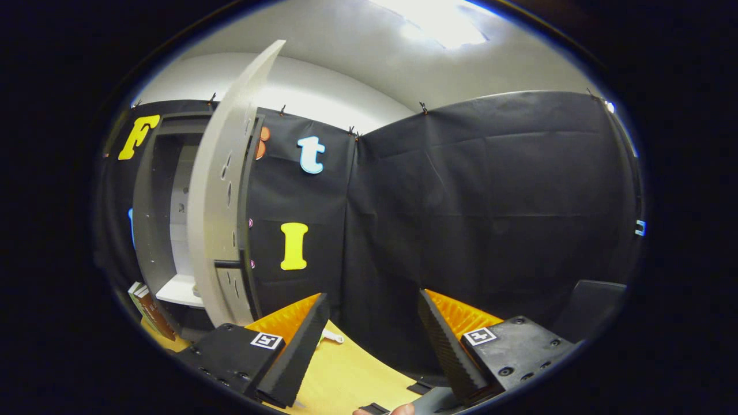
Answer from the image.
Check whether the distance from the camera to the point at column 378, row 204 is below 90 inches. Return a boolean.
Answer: true
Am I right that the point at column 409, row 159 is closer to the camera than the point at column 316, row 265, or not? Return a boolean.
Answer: true
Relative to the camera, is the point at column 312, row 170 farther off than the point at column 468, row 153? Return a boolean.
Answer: true
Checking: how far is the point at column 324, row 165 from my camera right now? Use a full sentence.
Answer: Seen from the camera, the point at column 324, row 165 lies at a depth of 47.4 inches.
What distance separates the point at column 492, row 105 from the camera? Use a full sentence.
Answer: The point at column 492, row 105 has a depth from the camera of 24.8 inches.
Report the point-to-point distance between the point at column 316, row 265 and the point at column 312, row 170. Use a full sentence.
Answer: Going straight from the point at column 316, row 265 to the point at column 312, row 170 covers 28.1 inches.
